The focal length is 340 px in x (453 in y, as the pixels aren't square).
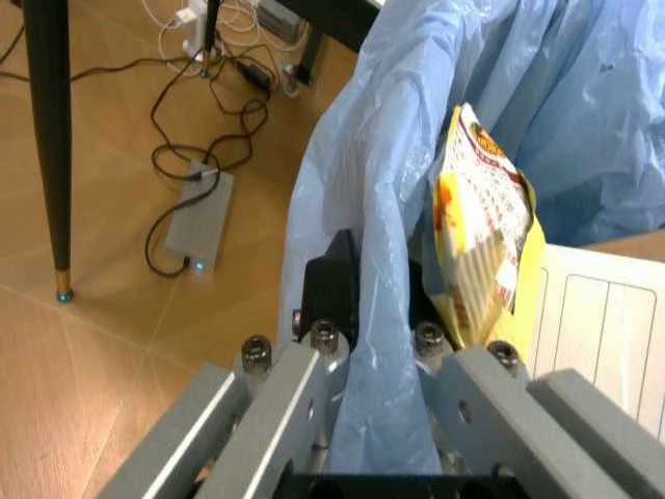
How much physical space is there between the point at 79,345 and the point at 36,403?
109mm

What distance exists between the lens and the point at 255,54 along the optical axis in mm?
1433

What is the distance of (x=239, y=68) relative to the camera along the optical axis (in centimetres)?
136.3

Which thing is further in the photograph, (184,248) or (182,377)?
(184,248)

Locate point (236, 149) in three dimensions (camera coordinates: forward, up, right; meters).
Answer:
(1.182, 0.278, -0.331)

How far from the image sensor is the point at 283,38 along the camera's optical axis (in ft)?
5.091

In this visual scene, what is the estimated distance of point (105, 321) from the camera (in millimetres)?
808

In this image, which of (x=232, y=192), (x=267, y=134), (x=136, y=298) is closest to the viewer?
(x=136, y=298)

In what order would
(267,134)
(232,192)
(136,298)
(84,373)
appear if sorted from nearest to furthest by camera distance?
1. (84,373)
2. (136,298)
3. (232,192)
4. (267,134)

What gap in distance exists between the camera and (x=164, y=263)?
920 mm

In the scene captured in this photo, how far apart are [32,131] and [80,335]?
19.50 inches

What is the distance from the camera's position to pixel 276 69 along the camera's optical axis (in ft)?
4.732

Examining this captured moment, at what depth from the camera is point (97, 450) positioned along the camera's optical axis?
70.2 centimetres

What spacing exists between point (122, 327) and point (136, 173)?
0.376 m

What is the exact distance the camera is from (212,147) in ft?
3.770

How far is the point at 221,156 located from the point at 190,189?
0.179 meters

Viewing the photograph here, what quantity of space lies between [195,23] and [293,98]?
411 mm

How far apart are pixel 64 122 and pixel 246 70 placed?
0.935 meters

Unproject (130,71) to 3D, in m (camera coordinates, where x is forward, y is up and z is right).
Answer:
(1.154, 0.476, -0.691)

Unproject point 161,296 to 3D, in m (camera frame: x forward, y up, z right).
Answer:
(0.882, -0.081, -0.443)

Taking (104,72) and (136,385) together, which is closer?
(136,385)

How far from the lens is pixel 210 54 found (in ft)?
4.047
